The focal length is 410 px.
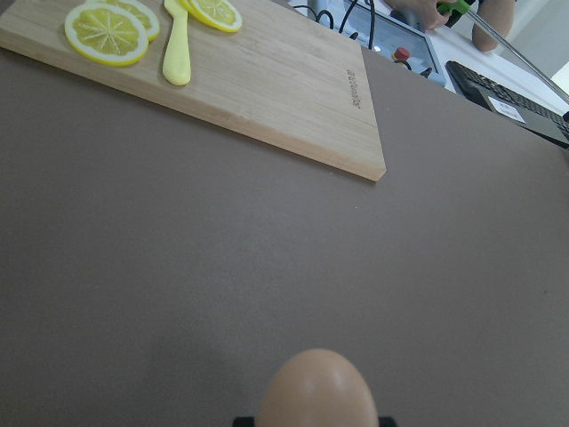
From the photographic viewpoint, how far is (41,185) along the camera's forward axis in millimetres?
246

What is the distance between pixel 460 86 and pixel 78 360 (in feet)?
3.23

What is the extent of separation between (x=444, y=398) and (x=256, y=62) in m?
0.33

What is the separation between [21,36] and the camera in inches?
11.45

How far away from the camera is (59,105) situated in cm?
28.9

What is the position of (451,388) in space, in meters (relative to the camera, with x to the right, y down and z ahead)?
(0.116, 0.120, 0.288)

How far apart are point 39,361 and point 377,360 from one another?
0.646 feet

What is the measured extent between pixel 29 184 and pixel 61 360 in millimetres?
109

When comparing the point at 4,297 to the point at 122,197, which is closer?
the point at 4,297

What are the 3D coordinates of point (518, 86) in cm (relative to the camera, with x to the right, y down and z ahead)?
(67.7, -37.4, 119.4)

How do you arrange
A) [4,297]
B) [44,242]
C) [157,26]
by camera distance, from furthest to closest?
[157,26] > [44,242] > [4,297]

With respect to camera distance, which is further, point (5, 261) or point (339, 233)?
point (339, 233)

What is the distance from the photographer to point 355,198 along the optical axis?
37.1cm

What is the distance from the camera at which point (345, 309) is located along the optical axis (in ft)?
0.95

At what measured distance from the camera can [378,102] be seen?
0.50m

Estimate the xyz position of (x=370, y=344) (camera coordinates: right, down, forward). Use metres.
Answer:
(0.058, 0.087, 0.281)

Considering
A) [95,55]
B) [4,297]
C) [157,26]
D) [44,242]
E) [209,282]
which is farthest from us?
[157,26]

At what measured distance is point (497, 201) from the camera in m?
0.49

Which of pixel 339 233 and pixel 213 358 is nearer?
pixel 213 358

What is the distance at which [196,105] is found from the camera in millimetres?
335

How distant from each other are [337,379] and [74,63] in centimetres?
29.0

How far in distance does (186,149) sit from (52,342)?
16.7 cm

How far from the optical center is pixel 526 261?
1.420 ft
